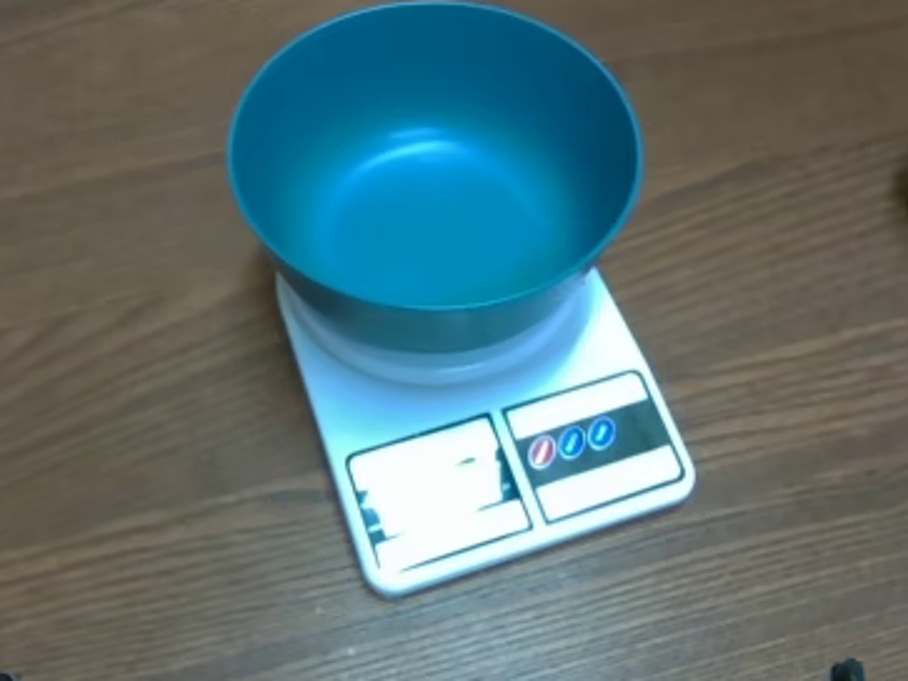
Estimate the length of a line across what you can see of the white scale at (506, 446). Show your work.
Actual size: about 15.1 cm
Opposite edges: (323, 444), (634, 341)
Size in pixels = sqrt((634 - 323)^2 + (444 - 341)^2) = 328 px
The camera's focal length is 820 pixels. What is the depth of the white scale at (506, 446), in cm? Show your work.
Distance from the camera = focal length * actual size / size in pixels = 820 * 15.1 / 328 = 37.8 cm
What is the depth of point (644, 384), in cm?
37.2
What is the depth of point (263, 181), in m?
0.35
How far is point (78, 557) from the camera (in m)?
0.35
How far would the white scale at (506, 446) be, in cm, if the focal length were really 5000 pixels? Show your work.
Distance from the camera = focal length * actual size / size in pixels = 5000 * 15.1 / 328 = 230.2 cm
